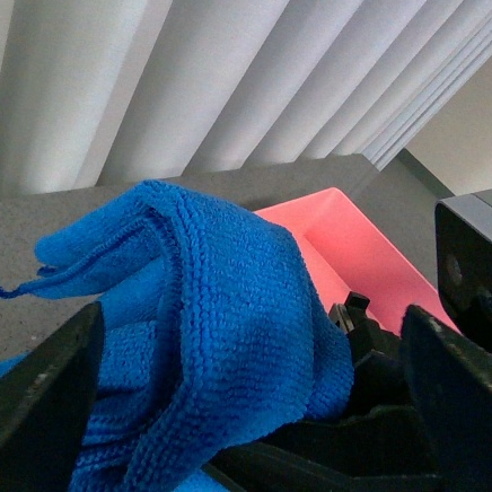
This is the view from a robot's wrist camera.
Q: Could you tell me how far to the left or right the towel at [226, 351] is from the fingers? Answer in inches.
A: 0.2 inches to the left.
